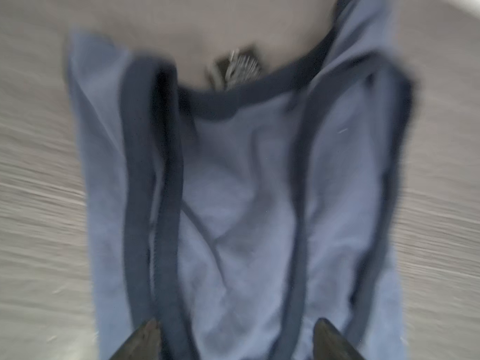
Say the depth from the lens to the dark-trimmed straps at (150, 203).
148 millimetres
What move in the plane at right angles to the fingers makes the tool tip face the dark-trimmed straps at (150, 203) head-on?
left: 48 millimetres, up: 21 millimetres
